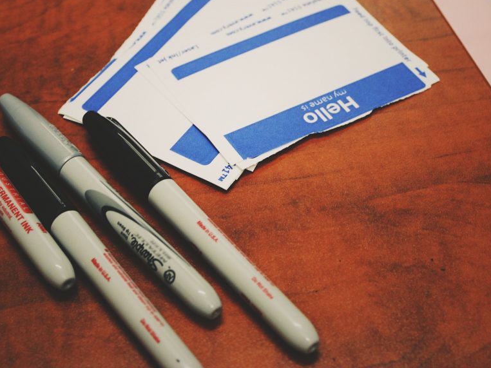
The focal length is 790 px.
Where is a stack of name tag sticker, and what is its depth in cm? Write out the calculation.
Position in the image: (247, 75)
Endpoints: (59, 111), (420, 59)
Apparent size = sqrt((420 - 59)^2 + (111 - 59)^2) = 365 px
Physical size ≈ 17.1 cm
Depth = focal length * physical size / apparent size = 790 * 17.1 / 365 = 37.0 cm
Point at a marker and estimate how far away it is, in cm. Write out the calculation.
Position in the image: (200, 231)
Endpoints: (86, 113), (314, 350)
Apparent size = sqrt((314 - 86)^2 + (350 - 113)^2) = 329 px
Physical size ≈ 12.8 cm
Depth = focal length * physical size / apparent size = 790 * 12.8 / 329 = 30.7 cm
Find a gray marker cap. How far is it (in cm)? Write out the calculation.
Position in the image: (38, 132)
Endpoints: (0, 96), (68, 160)
Apparent size = sqrt((68 - 0)^2 + (160 - 96)^2) = 93 px
Physical size ≈ 4.0 cm
Depth = focal length * physical size / apparent size = 790 * 4.0 / 93 = 34.0 cm
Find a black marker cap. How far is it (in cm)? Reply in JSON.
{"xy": [30, 181], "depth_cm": 31.9}
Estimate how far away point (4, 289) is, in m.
0.31
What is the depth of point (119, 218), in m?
0.31
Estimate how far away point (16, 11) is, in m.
0.41
